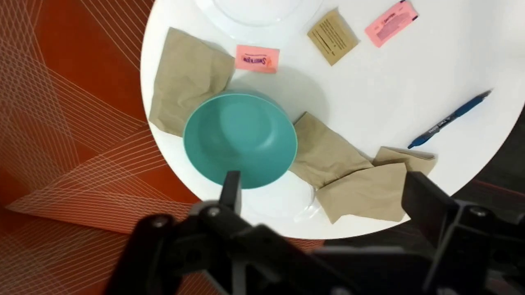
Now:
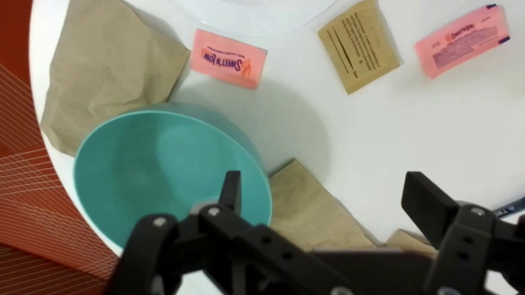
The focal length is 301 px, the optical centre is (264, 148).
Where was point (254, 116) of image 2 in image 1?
[277, 89]
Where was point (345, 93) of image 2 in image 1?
[329, 65]
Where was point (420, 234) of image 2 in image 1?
[395, 147]
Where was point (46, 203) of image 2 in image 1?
[123, 188]
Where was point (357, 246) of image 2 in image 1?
[356, 163]
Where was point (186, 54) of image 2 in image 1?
[232, 60]
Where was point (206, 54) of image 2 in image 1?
[244, 58]
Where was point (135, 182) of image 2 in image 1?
[211, 143]
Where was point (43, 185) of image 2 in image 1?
[119, 175]
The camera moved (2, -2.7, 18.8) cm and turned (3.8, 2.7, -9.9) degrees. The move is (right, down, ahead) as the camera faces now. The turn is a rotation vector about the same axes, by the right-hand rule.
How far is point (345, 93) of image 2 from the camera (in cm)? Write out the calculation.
Match in image 1: (329, 65)
Lens distortion: small
Corrected for the turn = (329, 65) rotated by (-3.8, -2.7, 9.9) degrees = (325, 98)
Shift in x = 325 − 345 = -20 px
Pixels from centre = 325 − 264 = 61 px
Depth = (focal length × move right − pixels from centre × move ahead) ÷ shift = (301 × 2 − 61 × 18.8) ÷ (-20) = (602 − 1146.8) ÷ (-20) = -544.8 ÷ (-20) = 27.2 cm
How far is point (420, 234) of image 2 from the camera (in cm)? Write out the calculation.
Match in image 1: (395, 147)
Lens distortion: small
Corrected for the turn = (395, 147) rotated by (-3.8, -2.7, 9.9) degrees = (376, 188)
Shift in y = 188 − 234 = -46 px
Pixels from centre = 188 − 148 = 40 px
Depth = (focal length × move down − pixels from centre × move ahead) ÷ shift = (301 × (-2.7) − 40 × 18.8) ÷ (-46) = (-812.7 − 752) ÷ (-46) = -1564.7 ÷ (-46) = 34.0 cm
